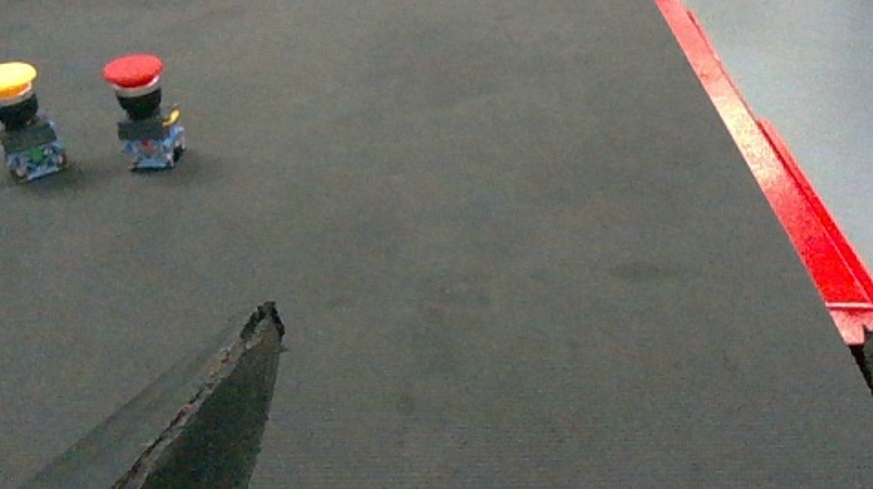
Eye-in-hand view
Quick one: fingertip distance to the red strip at <853, 300>? Roughly is fine.
Answer:
39 centimetres
